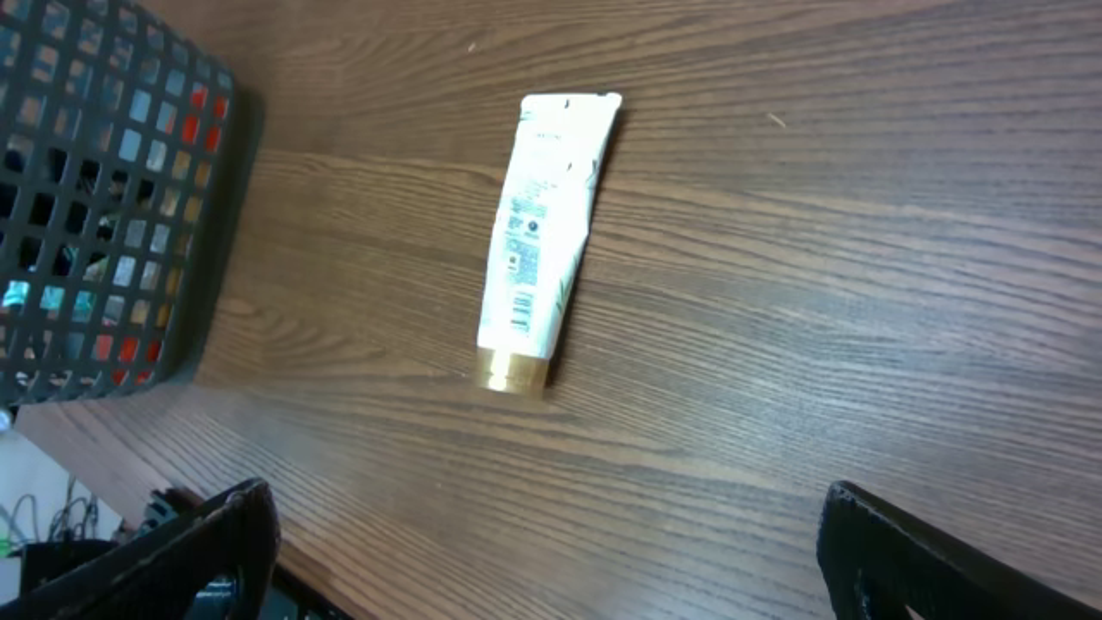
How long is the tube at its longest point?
Roughly 208 millimeters at its longest.
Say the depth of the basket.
Its depth is about 479 millimeters.
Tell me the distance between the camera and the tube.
371 millimeters, roughly.
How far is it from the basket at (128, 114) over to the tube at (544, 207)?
roughly 391 millimeters
